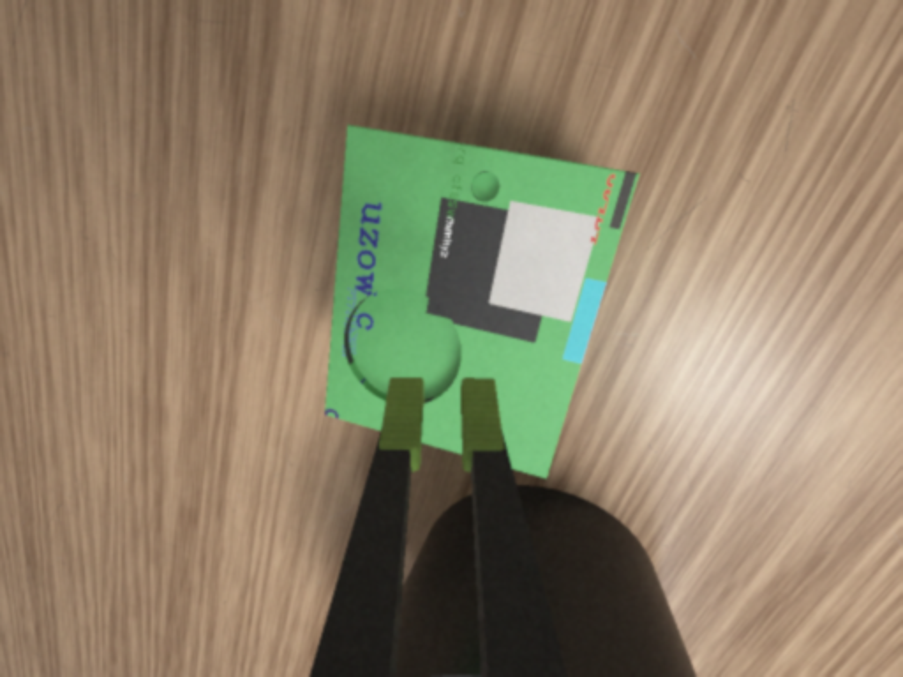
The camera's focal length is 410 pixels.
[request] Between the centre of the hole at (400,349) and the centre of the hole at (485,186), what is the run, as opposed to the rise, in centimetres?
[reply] About 7 cm
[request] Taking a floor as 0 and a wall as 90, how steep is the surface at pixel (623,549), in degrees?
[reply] About 85°
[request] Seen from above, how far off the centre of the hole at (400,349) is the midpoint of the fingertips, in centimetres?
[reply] About 3 cm
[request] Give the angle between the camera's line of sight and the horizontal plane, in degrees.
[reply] About 68°
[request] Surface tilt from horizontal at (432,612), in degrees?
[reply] About 86°
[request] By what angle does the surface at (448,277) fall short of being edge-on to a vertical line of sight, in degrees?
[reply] About 90°
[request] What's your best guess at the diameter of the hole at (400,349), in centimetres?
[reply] About 5 cm
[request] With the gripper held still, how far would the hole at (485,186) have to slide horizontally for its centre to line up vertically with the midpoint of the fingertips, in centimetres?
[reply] About 5 cm
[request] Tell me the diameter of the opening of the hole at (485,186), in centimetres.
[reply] About 1 cm
